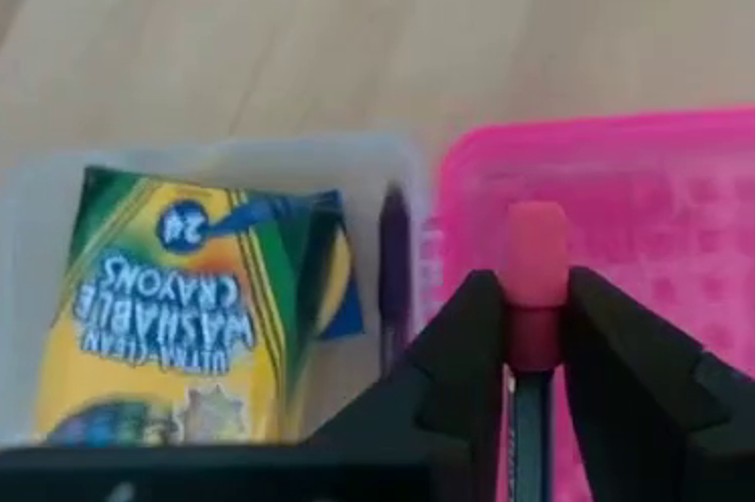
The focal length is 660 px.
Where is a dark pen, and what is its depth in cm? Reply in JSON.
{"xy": [397, 227], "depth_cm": 21.5}
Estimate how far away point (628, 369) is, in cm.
7.4
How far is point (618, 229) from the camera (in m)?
0.234
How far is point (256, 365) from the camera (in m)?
0.181
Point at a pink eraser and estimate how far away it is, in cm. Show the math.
Location: (537, 264)
Endpoints: (533, 203), (533, 369)
Size in the image = 369 - 203 = 166 px
Actual size ≈ 2.5 cm
Depth = focal length × actual size / size in the image = 660 × 2.5 / 166 = 9.9 cm
